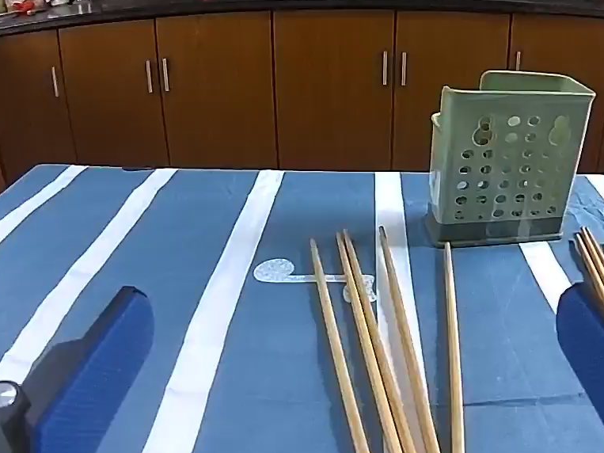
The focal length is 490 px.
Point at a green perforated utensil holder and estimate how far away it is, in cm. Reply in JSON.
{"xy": [507, 163], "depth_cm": 39.6}
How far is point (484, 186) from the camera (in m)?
0.405
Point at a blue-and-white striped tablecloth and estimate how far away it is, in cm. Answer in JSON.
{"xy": [218, 353], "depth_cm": 29.6}
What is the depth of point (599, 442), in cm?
22.1
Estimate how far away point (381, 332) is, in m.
0.323
